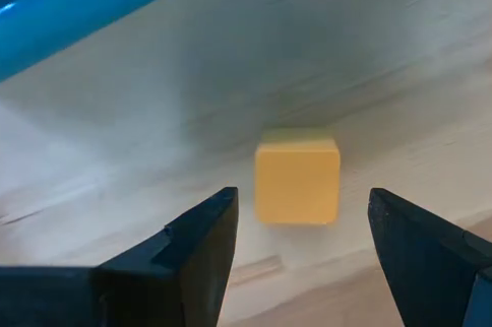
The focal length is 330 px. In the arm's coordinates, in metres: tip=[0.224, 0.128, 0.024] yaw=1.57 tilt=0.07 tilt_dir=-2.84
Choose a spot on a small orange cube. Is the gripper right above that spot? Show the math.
Small orange cube: at (298, 179)
Going straight down, the gripper lands at: (308, 192)
Offset right in the picture ≈ -0.004 m
Offset up in the picture ≈ 0.005 m
Picture right, in the arm's axes = (cos(yaw), sin(yaw)) = (cos(1.57), sin(1.57)) = (0.001, 1.000)
Picture up, in the arm's axes = (-sin(yaw), cos(yaw)) = (-1.000, 0.001)
Move = offset right × picture right + offset up × picture up = -0.004 × (0.001, 1.000) + 0.005 × (-1.000, 0.001) = (-0.005, -0.004) m
Target = tip + move = (0.224, 0.128) + (-0.005, -0.004) = (0.219, 0.124) m
Length of the move = √((-0.005)² + (-0.004)²) = 0.006 m
Lined up (within 0.02 m)? 0.006 < 0.02, so yes
